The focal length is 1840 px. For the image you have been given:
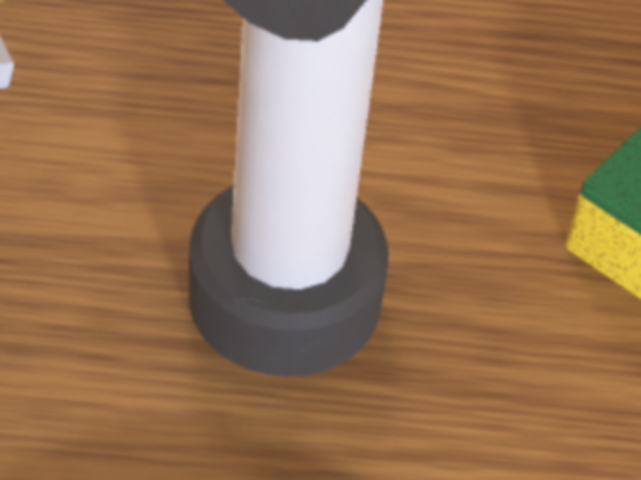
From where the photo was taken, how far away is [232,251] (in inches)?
24.46

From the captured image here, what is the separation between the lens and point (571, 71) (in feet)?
2.413

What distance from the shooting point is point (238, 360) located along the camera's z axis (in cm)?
62.8

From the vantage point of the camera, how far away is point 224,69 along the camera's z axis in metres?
0.722

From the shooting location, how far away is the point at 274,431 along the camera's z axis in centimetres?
61.9

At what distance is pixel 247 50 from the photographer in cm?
54.3

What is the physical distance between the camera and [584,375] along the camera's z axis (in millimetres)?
643

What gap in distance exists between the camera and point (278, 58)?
1.746ft
